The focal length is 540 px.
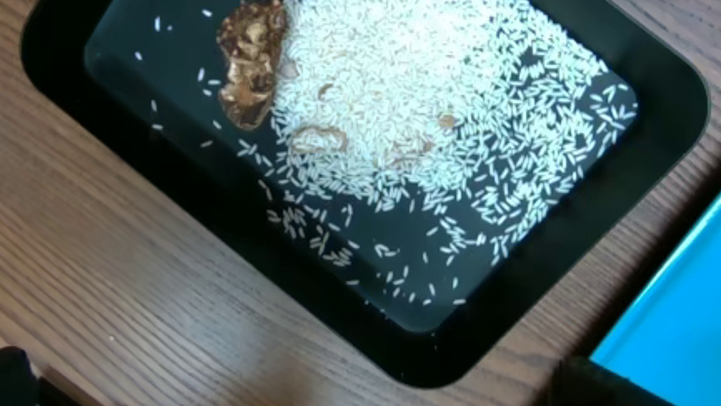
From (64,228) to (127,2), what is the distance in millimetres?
138

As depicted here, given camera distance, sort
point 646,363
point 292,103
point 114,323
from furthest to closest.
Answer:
point 114,323 > point 646,363 > point 292,103

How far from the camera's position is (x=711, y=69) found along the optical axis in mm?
267

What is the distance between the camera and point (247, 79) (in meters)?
0.26

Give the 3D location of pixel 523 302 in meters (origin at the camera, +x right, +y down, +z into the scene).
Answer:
(0.074, 0.045, 0.260)

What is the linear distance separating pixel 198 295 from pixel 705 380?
269 millimetres

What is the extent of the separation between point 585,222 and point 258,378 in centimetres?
19.6

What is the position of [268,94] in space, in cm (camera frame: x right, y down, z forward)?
(-4.5, -5.3, 25.8)

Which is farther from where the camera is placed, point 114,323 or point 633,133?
point 114,323

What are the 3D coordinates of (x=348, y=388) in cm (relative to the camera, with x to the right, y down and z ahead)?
(-0.8, 10.6, 31.4)

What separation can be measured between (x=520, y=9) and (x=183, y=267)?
0.22 m

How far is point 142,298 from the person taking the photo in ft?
1.02

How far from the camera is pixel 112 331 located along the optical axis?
31.7 centimetres

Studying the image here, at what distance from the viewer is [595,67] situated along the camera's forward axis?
266mm

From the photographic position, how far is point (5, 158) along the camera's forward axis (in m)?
0.30

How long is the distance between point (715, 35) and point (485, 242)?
139 millimetres

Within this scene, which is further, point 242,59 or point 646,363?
point 646,363

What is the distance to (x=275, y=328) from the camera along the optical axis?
0.31m

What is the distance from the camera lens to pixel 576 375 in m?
0.09

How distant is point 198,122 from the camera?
11.13 inches

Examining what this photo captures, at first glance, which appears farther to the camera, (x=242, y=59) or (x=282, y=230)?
(x=282, y=230)

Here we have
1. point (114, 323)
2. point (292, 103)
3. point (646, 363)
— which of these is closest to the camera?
point (292, 103)

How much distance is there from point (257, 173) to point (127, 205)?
0.08 meters
